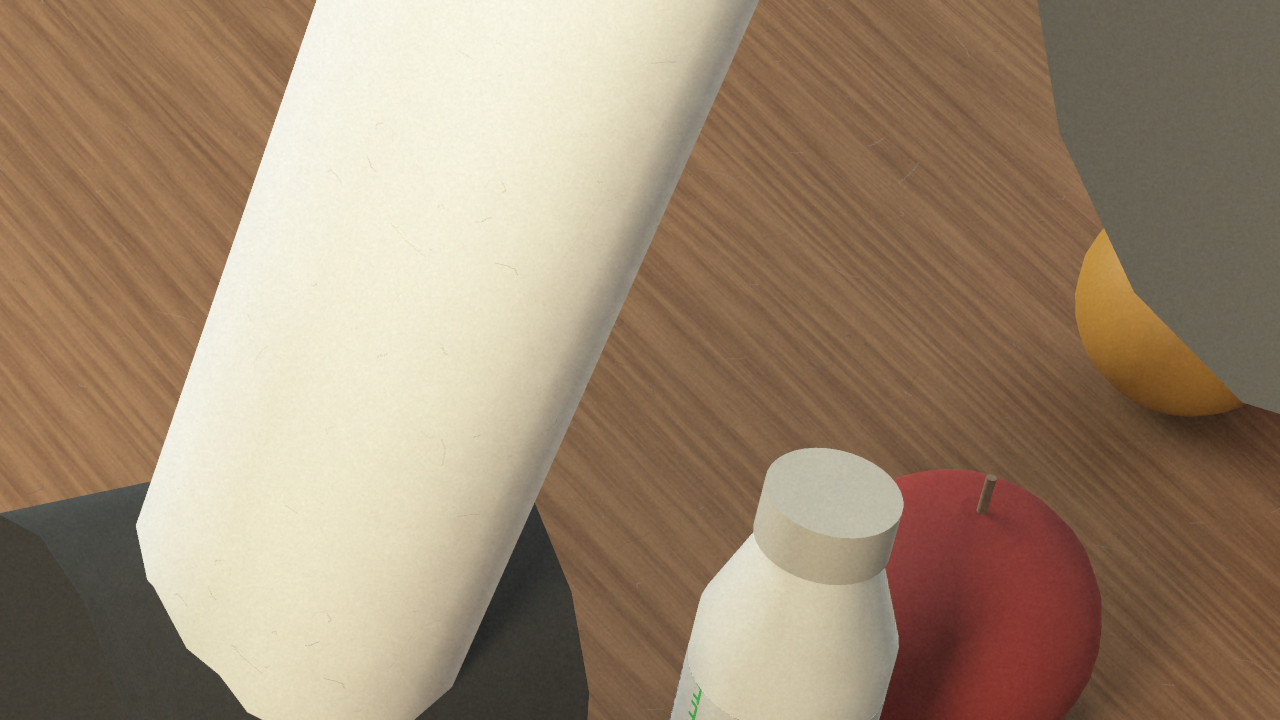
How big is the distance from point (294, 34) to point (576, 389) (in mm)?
478

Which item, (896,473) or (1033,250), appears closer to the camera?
(896,473)

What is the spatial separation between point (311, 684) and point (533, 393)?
3.61 inches

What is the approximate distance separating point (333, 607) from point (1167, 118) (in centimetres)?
38.4

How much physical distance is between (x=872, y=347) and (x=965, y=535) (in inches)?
6.73

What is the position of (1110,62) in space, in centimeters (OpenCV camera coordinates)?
(5.2, -3.3, 49.9)

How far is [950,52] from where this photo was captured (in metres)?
1.342

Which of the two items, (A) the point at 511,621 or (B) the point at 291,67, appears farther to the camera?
(B) the point at 291,67

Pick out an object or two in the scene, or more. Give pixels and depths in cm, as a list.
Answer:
- bottle (801,601): 95.9 cm

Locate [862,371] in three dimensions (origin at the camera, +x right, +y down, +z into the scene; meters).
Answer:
(0.059, 0.003, 1.207)

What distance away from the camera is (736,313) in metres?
1.218

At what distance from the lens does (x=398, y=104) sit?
2.490 feet

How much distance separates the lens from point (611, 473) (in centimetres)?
115.3

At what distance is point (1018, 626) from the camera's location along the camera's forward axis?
104.5 cm

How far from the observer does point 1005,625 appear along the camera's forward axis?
1044 millimetres

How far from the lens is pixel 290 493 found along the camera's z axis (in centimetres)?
83.2

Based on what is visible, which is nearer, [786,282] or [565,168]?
[565,168]

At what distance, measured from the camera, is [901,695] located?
3.444 feet
